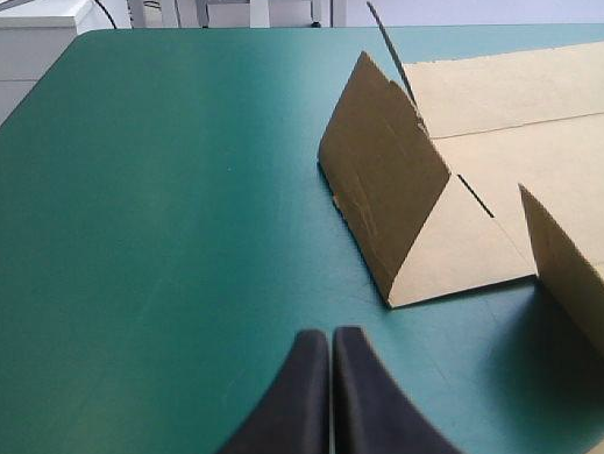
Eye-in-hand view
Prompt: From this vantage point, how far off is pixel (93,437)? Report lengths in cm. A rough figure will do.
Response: 31 centimetres.

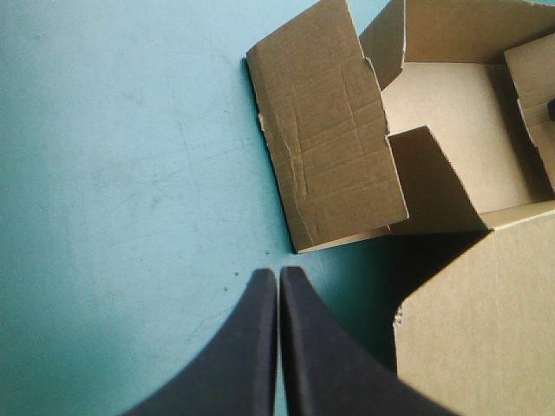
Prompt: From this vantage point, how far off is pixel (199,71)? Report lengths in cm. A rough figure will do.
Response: 36 centimetres.

